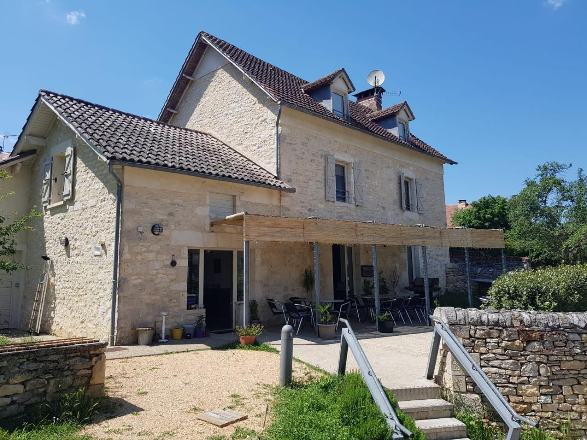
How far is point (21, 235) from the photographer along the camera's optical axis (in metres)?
11.6

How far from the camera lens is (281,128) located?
11.3m

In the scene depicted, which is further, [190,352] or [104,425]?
[190,352]

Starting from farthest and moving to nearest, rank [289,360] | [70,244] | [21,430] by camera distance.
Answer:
[70,244], [289,360], [21,430]

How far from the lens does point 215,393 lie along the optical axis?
500 cm

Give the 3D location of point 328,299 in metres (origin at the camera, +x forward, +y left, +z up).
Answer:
(11.64, -1.04, -2.34)

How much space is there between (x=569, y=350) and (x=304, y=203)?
7.35 meters

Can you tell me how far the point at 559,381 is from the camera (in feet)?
18.2

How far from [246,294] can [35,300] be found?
6.36 meters

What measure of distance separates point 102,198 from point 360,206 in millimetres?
7862

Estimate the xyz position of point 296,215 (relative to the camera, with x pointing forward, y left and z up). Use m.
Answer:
(11.31, -0.08, 0.13)

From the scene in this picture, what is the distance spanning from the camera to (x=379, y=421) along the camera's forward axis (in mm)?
4098

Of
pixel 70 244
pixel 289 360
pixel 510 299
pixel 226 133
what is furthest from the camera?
pixel 226 133

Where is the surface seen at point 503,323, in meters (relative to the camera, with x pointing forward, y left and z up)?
(5.53, -2.93, -1.45)

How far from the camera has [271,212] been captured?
10.7 m

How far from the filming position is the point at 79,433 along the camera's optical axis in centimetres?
382

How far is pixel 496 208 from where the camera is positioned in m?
24.2

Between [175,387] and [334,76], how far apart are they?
1083 centimetres

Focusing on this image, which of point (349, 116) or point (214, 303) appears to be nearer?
point (214, 303)

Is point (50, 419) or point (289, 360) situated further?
point (289, 360)

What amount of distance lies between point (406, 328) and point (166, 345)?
5.91 meters

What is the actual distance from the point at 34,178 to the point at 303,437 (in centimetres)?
1177

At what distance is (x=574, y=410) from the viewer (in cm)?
550
